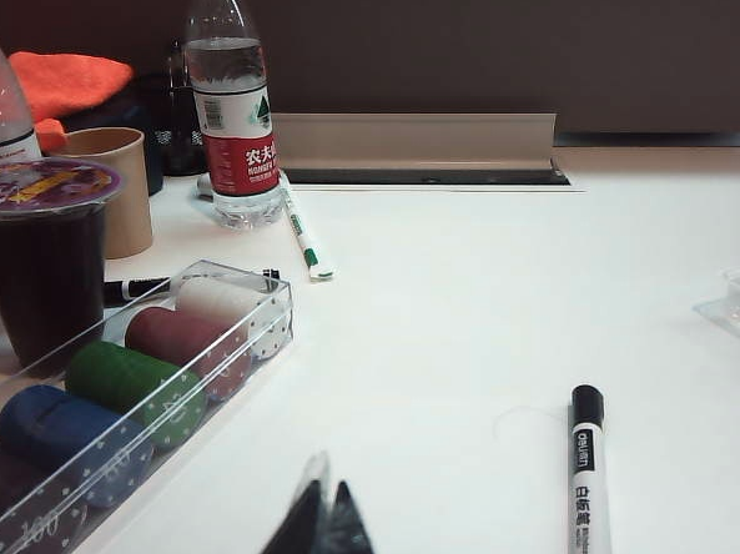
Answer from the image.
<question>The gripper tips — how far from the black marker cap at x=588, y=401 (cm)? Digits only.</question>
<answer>25</answer>
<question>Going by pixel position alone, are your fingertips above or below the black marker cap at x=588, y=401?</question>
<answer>below</answer>
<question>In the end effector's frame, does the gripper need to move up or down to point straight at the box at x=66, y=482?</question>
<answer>down</answer>
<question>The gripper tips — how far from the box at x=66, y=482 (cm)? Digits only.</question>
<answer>19</answer>
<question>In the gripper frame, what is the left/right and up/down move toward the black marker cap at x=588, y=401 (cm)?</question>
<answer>12 right, 13 down</answer>
